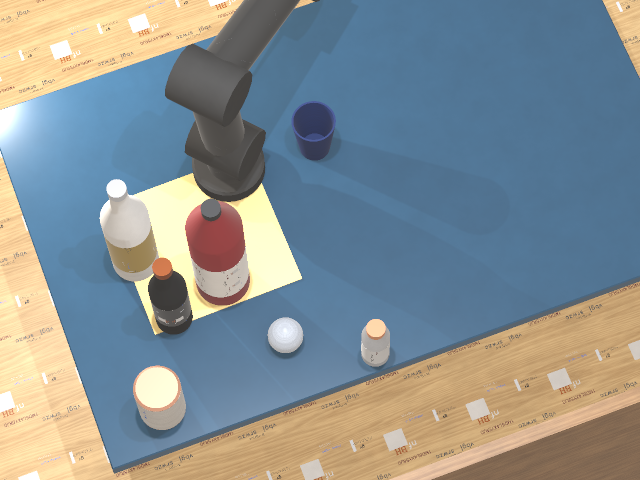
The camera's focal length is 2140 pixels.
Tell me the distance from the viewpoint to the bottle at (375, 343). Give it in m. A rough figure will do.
approx. 3.3 m
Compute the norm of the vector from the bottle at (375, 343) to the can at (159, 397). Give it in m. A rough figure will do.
approx. 0.3 m
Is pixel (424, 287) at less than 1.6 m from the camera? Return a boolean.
false
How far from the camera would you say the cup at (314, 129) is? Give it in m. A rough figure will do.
approx. 3.6 m
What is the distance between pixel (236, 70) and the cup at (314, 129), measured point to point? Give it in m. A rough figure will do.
approx. 0.4 m
